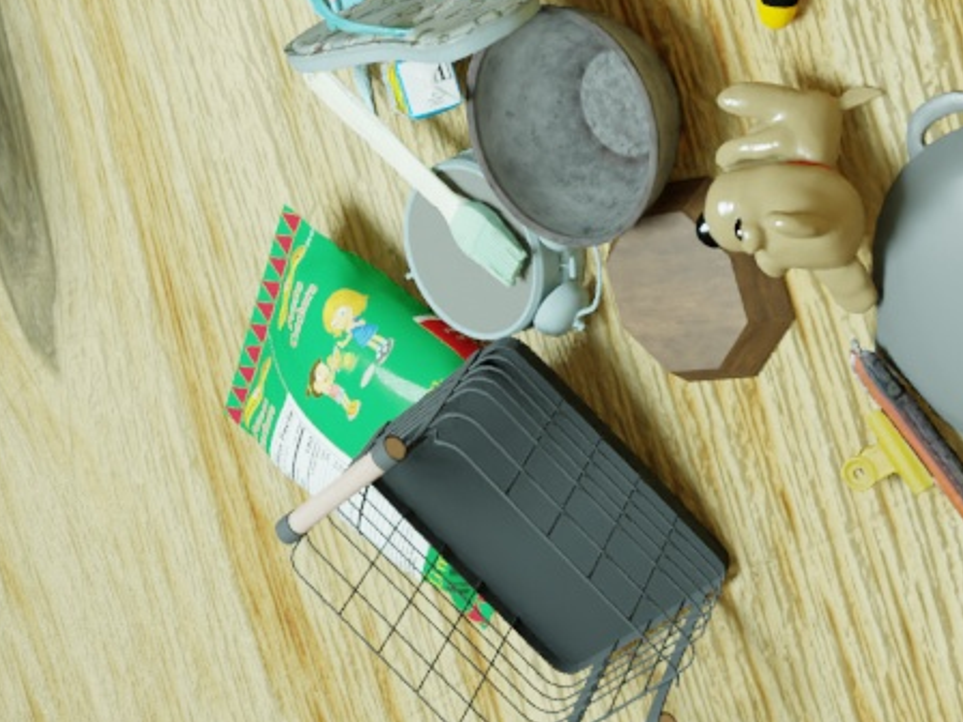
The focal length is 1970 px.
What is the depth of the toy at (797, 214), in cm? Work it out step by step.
Edges: (855, 87), (855, 314)
Physical span across the line of sight ~ 12.3 cm
Apparent span = 314 - 87 = 227 px
Distance = focal length * physical span / apparent span = 1970 * 12.3 / 227 = 106.7 cm
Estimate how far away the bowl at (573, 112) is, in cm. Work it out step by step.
Edges: (573, 7), (573, 248)
Physical span across the line of sight ~ 14.2 cm
Apparent span = 248 - 7 = 241 px
Distance = focal length * physical span / apparent span = 1970 * 14.2 / 241 = 116.1 cm
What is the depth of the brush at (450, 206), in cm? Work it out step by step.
Edges: (302, 75), (520, 271)
Physical span across the line of sight ~ 18.7 cm
Apparent span = sqrt((520 - 302)**2 + (271 - 75)**2) = 293 px
Distance = focal length * physical span / apparent span = 1970 * 18.7 / 293 = 125.7 cm
